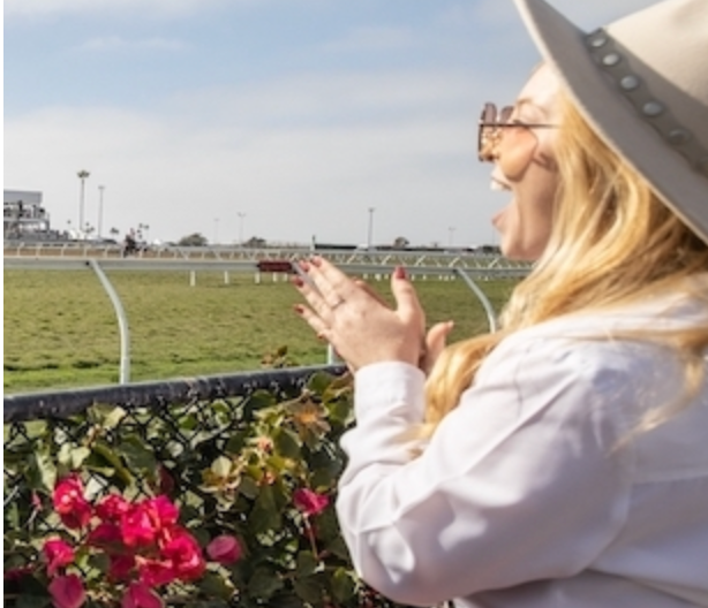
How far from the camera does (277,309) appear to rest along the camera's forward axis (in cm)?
1947

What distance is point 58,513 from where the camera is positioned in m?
1.88

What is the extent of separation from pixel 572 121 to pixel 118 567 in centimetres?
102

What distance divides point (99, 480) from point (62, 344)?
11090 millimetres

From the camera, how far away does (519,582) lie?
1.15 meters

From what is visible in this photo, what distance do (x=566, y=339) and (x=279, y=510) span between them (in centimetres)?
121

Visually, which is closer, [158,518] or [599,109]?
[599,109]

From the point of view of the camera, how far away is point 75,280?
2891 cm

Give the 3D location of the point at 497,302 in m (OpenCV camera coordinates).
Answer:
(0.54, -0.01, 4.68)

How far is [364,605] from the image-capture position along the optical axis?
92.9 inches

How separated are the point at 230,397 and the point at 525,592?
4.32 ft

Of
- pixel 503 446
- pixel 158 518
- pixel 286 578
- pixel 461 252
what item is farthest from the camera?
pixel 461 252

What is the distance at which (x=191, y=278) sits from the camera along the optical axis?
79.8 ft

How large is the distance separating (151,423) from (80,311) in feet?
56.9

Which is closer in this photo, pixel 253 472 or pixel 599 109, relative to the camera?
pixel 599 109

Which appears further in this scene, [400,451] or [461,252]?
[461,252]

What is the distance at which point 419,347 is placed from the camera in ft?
4.52

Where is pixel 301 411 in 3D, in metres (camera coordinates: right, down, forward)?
(-0.10, 0.21, 2.40)

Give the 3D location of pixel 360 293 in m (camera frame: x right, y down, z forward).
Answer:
(0.01, -0.01, 1.41)

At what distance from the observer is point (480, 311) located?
4.95m

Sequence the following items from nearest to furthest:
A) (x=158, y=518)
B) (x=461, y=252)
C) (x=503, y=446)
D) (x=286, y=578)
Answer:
(x=503, y=446)
(x=158, y=518)
(x=286, y=578)
(x=461, y=252)

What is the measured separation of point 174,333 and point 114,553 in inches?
523

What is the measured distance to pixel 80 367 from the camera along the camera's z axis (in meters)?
10.3
